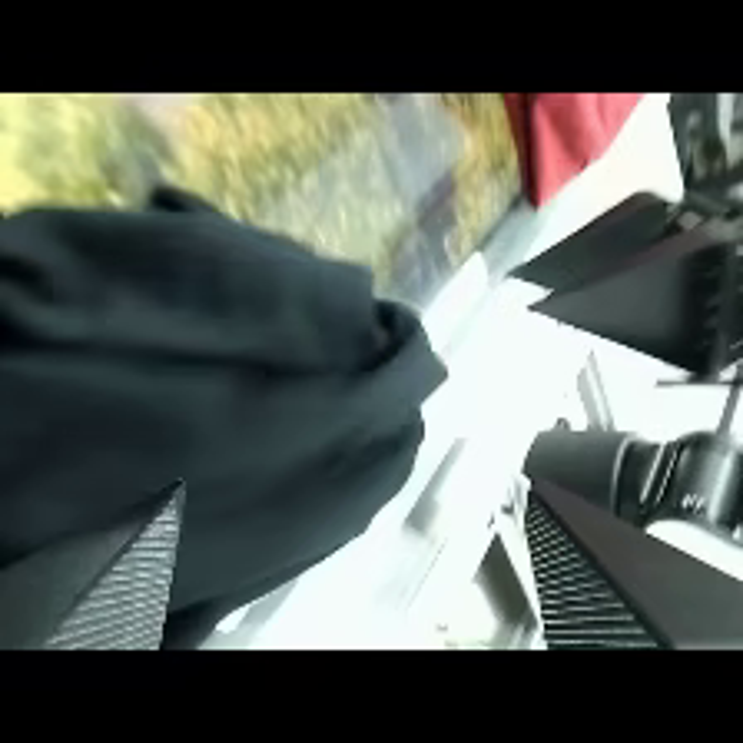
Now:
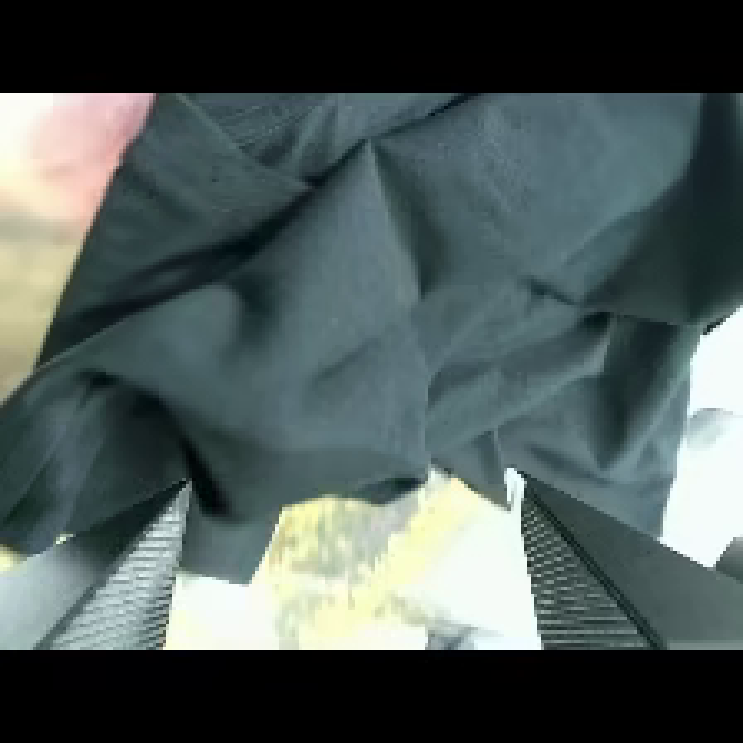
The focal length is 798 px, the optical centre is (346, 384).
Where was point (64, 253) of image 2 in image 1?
out of view
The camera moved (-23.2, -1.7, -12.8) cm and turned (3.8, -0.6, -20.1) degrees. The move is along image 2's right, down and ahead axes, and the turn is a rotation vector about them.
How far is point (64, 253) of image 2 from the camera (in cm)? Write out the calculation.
Same point in image 1: out of view, so can't triangulate
Estimated depth ≈ 21.2 cm
